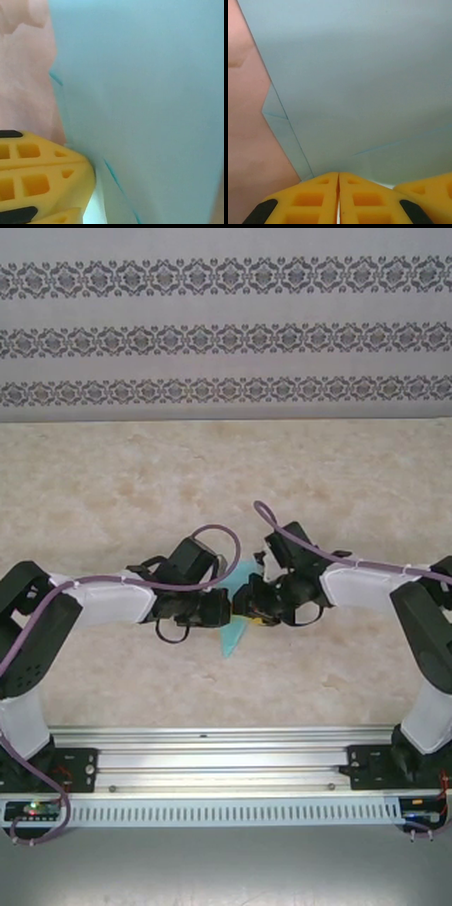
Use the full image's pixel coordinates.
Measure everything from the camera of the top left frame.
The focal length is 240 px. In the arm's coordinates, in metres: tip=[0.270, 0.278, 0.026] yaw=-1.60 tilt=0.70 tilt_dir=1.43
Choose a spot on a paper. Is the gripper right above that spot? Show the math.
Paper: at (163, 89)
Where the gripper would land: (124, 200)
Gap right in the picture ≈ 0.014 m
Gap up in the picture ≈ 0.050 m
Picture right, in the arm's axes = (cos(yaw), sin(yaw)) = (cos(-1.60), sin(-1.60)) = (-0.029, -1.000)
Picture up, in the arm's axes = (-sin(yaw), cos(yaw)) = (1.000, -0.029)
Move = gap right × picture right + gap up × picture up = 0.014 × (-0.029, -1.000) + 0.050 × (1.000, -0.029) = (0.050, -0.015) m
Target = tip + move = (0.270, 0.278) + (0.050, -0.015) = (0.320, 0.263) m
Distance to move = √(0.050² + (-0.015)²) = 0.052 m
Lined up (within 0.02 m)? 0.052 ≥ 0.02, so no
